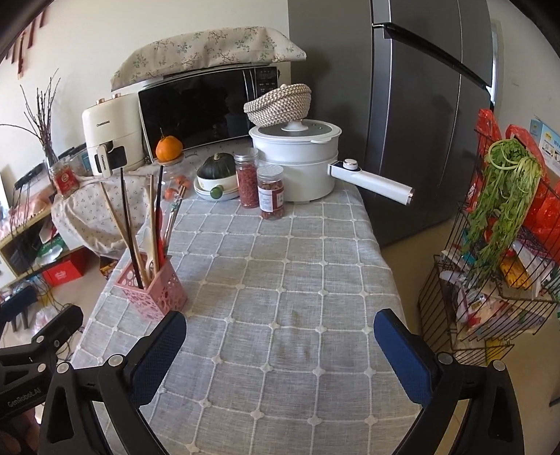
> what depth is the spot at (432, 390) at
47 mm
> So how far away from us is the spot at (199, 390) in this picture?
230 mm
> Need depth of the spot at (232, 435) from the camera.
178 mm
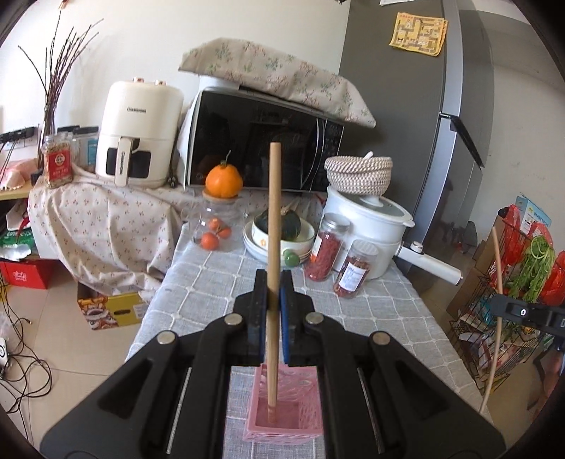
> what depth is the spot at (311, 156) at
625 mm
> So how far away from us is the spot at (233, 323) in this picture?
76 mm
> Need depth of the spot at (437, 109) from the camera.
465 mm
